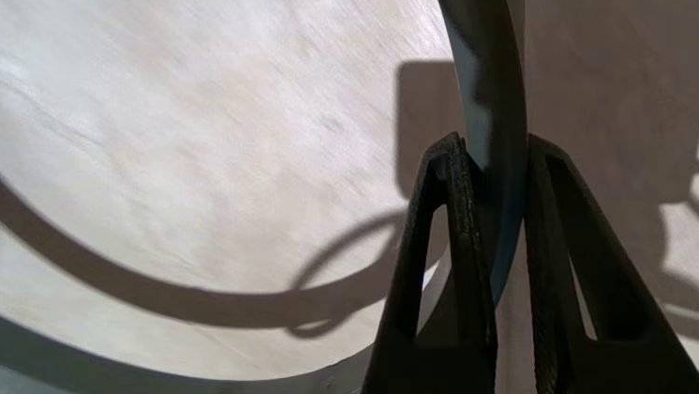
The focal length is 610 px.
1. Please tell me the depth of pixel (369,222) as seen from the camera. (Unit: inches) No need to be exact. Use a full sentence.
The camera is separated from pixel (369,222) by 10 inches.
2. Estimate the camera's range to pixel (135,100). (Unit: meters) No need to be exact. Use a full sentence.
The depth of pixel (135,100) is 0.26 meters.
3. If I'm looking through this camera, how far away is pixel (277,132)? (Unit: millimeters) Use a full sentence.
Measured from the camera, pixel (277,132) is 247 millimeters away.
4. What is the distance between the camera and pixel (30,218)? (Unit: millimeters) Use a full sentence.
The estimated depth of pixel (30,218) from the camera is 288 millimeters.
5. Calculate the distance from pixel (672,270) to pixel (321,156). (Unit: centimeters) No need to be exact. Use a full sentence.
The distance of pixel (672,270) from pixel (321,156) is about 15 centimeters.
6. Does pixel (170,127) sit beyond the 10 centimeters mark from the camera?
Yep
